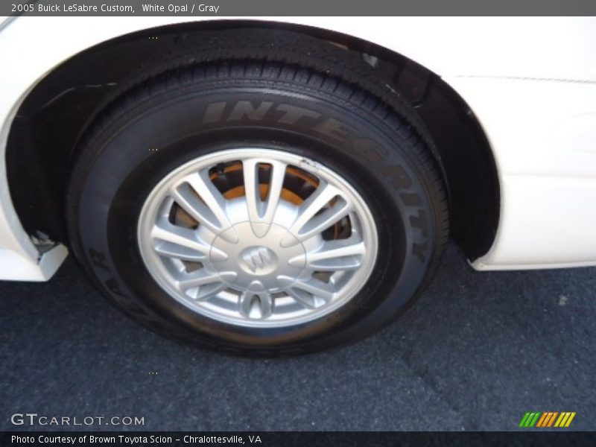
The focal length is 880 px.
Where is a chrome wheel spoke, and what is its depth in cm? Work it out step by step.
Pixel: (254, 193)
Endpoints: (260, 236), (264, 160)
Span in pixels = √((264 − 260)² + (236 − 160)²) = 76 px
True span ≈ 13.0 cm
Distance = focal length × true span / span in pixels = 880 × 13.0 / 76 = 150.5 cm
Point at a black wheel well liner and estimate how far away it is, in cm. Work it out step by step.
Pixel: (103, 83)
Endpoints: (17, 113), (486, 139)
Span in pixels = √((486 − 17)² + (139 − 113)²) = 470 px
True span ≈ 82.9 cm
Distance = focal length × true span / span in pixels = 880 × 82.9 / 470 = 155.2 cm
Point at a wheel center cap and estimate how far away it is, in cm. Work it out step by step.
Pixel: (258, 257)
Endpoints: (210, 253), (305, 261)
Span in pixels = √((305 − 210)² + (261 − 253)²) = 95 px
True span ≈ 17.1 cm
Distance = focal length × true span / span in pixels = 880 × 17.1 / 95 = 158.4 cm
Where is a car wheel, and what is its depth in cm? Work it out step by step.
Pixel: (255, 206)
Endpoints: (71, 191), (446, 224)
Span in pixels = √((446 − 71)² + (224 − 191)²) = 376 px
True span ≈ 64.8 cm
Distance = focal length × true span / span in pixels = 880 × 64.8 / 376 = 151.7 cm
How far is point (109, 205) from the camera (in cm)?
147.9
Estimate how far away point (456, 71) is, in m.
1.331
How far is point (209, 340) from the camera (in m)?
1.668
